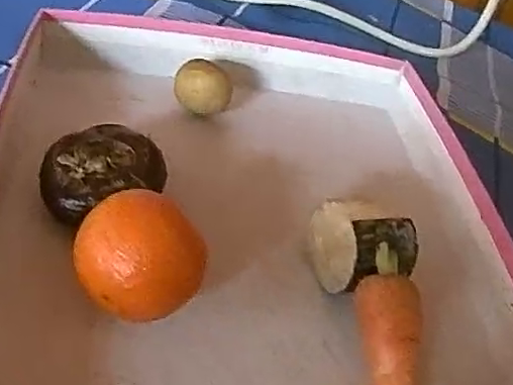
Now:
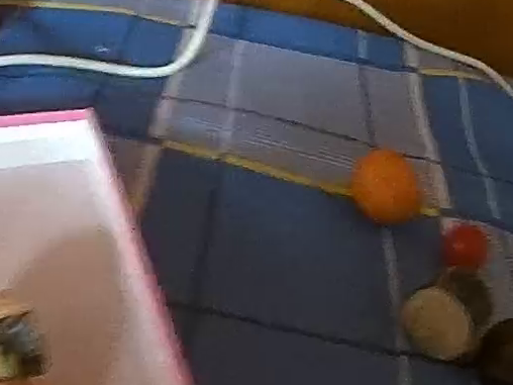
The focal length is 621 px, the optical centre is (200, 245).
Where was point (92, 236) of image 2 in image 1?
[408, 180]
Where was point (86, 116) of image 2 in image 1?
[403, 67]
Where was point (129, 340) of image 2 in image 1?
[455, 276]
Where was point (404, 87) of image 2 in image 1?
out of view
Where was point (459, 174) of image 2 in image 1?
out of view
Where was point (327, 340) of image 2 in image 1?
out of view
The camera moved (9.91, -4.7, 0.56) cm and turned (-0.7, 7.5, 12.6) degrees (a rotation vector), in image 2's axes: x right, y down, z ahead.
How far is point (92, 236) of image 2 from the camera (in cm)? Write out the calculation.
Match in image 1: (408, 180)
Lens distortion: too large to triangulate
Estimated depth ≈ 28.0 cm
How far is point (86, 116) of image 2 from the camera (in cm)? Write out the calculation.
Match in image 1: (403, 67)
Lens distortion: too large to triangulate
Estimated depth ≈ 30.0 cm
